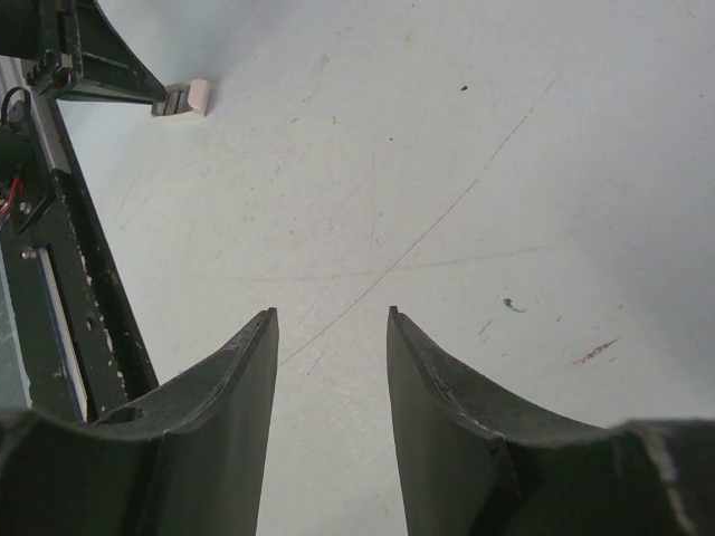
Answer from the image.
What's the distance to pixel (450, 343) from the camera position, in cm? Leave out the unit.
27.9
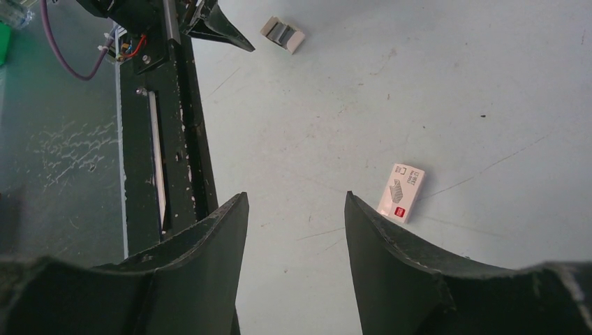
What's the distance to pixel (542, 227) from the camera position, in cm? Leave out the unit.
25.9
